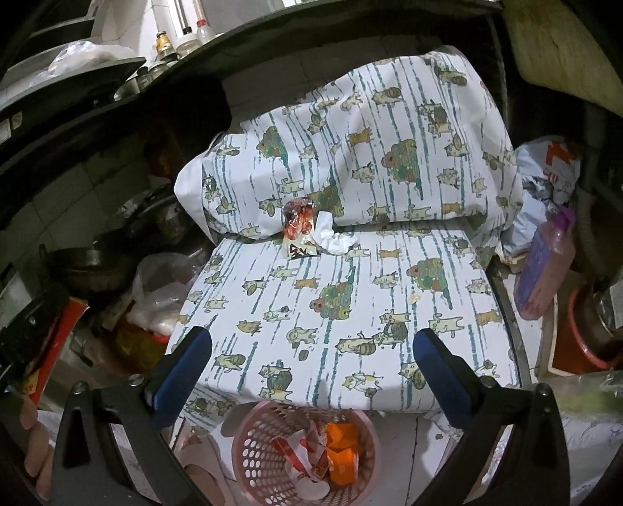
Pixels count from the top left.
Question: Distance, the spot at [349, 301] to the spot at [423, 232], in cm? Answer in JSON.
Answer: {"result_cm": 21.6}

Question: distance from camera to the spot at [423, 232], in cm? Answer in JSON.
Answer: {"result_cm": 43.4}

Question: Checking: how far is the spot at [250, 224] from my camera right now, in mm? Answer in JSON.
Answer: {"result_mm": 503}

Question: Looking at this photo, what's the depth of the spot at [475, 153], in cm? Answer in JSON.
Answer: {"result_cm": 31.4}

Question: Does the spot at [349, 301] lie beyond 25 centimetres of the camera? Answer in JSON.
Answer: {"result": true}

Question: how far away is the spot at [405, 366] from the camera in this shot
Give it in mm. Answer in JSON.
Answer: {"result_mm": 253}

